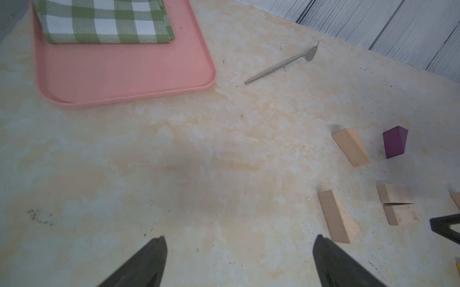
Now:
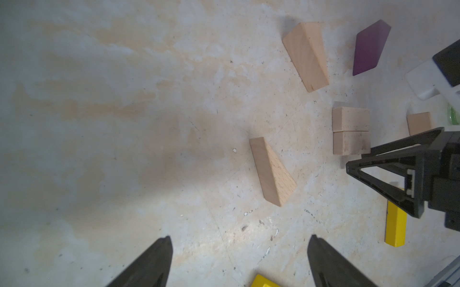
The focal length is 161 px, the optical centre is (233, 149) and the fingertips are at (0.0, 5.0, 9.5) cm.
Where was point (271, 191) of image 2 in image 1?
[339, 231]
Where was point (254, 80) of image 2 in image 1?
[317, 157]
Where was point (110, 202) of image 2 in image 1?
[240, 218]
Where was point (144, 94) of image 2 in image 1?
[261, 160]
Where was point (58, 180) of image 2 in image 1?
[220, 199]
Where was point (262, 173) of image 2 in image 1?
[330, 217]
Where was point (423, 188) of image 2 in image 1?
out of view
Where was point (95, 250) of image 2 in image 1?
[229, 248]
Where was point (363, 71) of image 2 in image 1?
[394, 156]
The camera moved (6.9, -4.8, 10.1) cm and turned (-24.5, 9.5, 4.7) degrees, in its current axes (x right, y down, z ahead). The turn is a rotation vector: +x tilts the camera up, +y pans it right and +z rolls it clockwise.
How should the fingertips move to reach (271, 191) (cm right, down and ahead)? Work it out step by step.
In image 1: (339, 231)
Lens distortion: small, but non-square pixels can throw off triangulation
Estimated depth ≈ 15.8 cm
Right of the camera ≈ 3.7 cm
Down from the camera ≈ 3.8 cm
From the fingertips = (right, down, depth) - fingertips = (3.7, 3.8, 15.8) - (0.0, 5.0, 9.5) = (3.7, -1.2, 6.3) cm
Is that point where the fingertips would close? no
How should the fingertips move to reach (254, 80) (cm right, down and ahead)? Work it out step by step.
In image 1: (317, 157)
Lens distortion: small
With the camera's turn undone = (317, 157) rotated by (24.5, -9.5, -4.7) degrees = (288, 81)
Disparity in x = 288 - 254 = 34 px
Pixels from centre = 288 - 233 = 55 px
Depth = (focal length × move right - pixels from centre × move ahead) / disparity = (161 × 6.9 - 55 × 10.1) / 34 = (1110.9 - 555.5) / 34 = 555.4 / 34 = 16.3 cm
Right of the camera ≈ 2.1 cm
Down from the camera ≈ -6.6 cm
From the fingertips = (right, down, depth) - fingertips = (2.1, -6.6, 16.3) - (0.0, 5.0, 9.5) = (2.1, -11.6, 6.8) cm
Is that point where the fingertips would close? no
